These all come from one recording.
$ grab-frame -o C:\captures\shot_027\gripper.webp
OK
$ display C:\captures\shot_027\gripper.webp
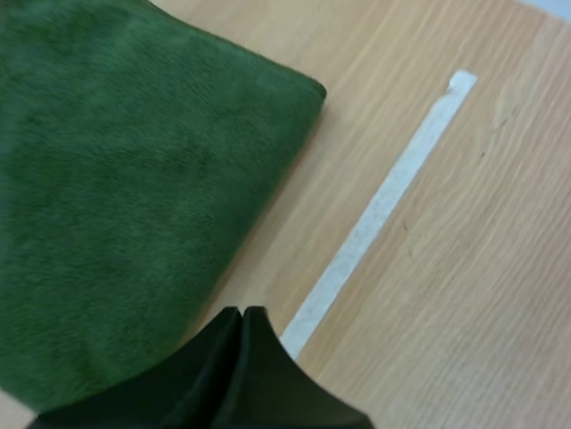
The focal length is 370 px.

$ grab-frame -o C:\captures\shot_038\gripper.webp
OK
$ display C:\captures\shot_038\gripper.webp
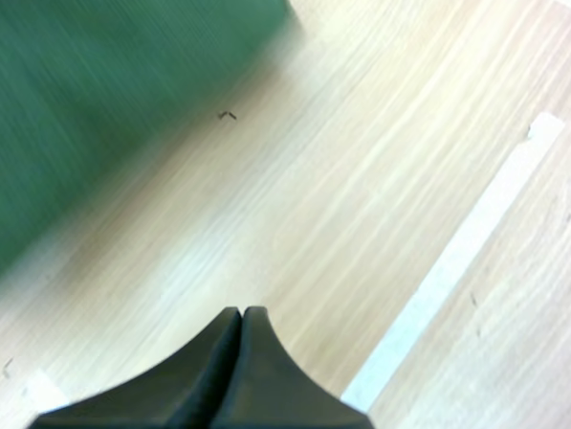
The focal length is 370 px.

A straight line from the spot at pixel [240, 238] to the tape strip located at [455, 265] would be 98 mm long.
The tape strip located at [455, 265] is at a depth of 163 mm.
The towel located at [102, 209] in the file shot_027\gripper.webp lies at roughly 172 mm from the camera.
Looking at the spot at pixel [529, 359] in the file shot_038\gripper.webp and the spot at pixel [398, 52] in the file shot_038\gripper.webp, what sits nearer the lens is the spot at pixel [529, 359] in the file shot_038\gripper.webp.
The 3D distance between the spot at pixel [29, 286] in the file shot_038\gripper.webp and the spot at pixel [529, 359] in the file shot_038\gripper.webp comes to 229 mm.
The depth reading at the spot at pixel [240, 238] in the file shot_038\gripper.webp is 174 mm.
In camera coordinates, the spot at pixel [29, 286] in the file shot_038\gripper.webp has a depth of 178 mm.
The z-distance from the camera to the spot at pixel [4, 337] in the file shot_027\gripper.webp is 164 mm.
